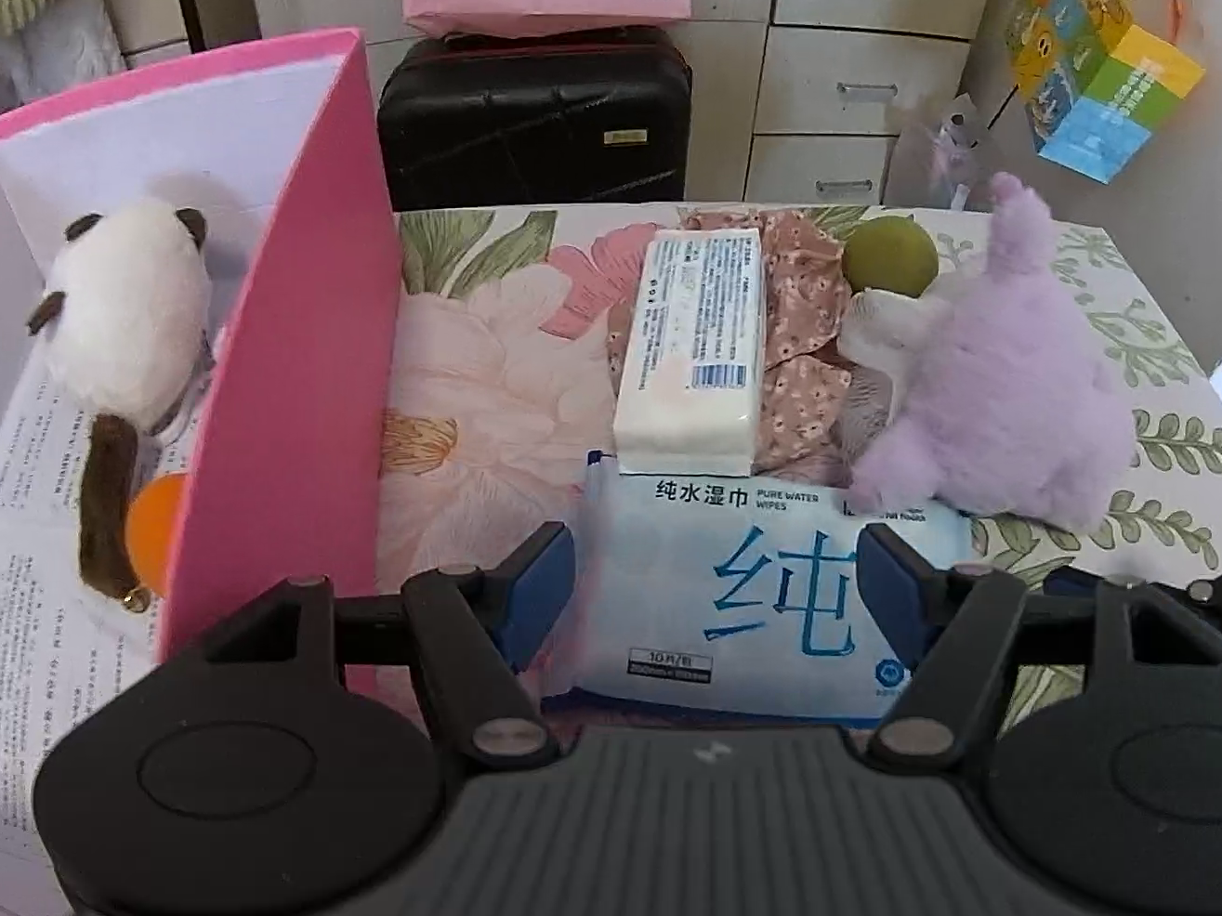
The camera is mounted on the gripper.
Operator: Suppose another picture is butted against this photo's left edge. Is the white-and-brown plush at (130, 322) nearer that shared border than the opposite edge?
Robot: yes
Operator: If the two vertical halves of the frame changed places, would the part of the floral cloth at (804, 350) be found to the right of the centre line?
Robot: no
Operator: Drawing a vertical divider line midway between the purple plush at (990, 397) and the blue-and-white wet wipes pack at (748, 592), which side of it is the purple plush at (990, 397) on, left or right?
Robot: right
